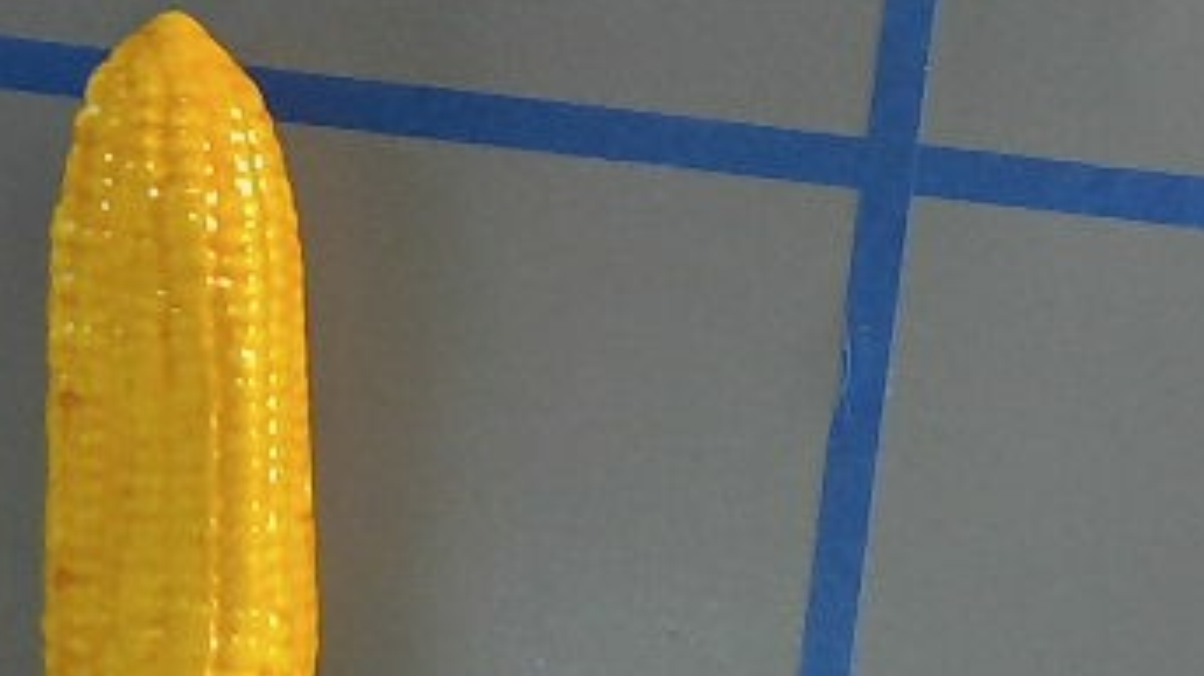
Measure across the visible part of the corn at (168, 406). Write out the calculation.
Physical size ≈ 4.3 cm
Edges: (50, 406), (306, 406)
Size in the image = 306 - 50 = 256 px
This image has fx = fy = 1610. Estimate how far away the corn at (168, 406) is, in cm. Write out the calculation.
Distance from the camera = focal length · physical size / size in the image = 1610 · 4.3 / 256 = 27.0 cm
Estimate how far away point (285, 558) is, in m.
0.283
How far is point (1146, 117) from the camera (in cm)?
31.2
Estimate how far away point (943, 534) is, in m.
0.314
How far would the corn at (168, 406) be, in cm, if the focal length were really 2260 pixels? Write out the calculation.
Distance from the camera = focal length · physical size / size in the image = 2260 · 4.3 / 256 = 38.0 cm
